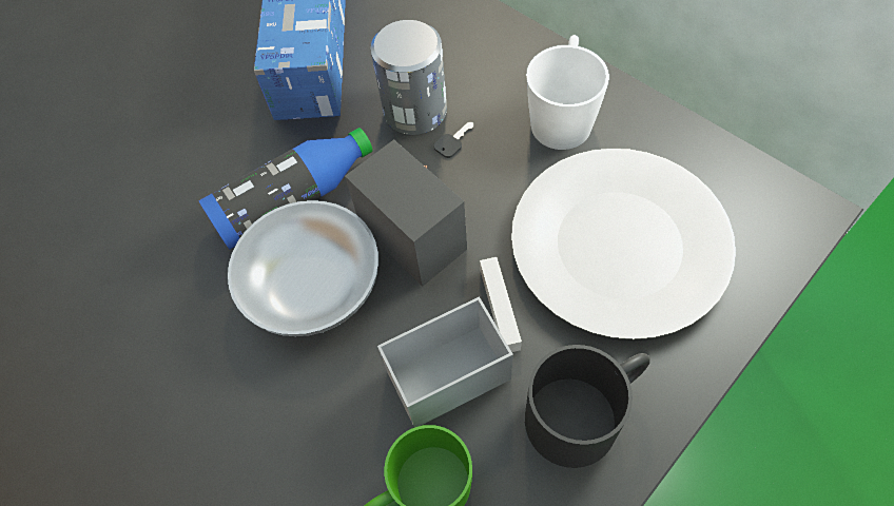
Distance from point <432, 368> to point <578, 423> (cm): 14.4
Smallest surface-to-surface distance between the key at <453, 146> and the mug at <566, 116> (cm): 6.5
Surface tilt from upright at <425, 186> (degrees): 90
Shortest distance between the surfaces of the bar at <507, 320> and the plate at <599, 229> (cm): 1.8
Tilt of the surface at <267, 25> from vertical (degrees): 90
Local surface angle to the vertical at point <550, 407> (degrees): 90
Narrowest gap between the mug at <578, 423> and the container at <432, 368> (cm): 2.4
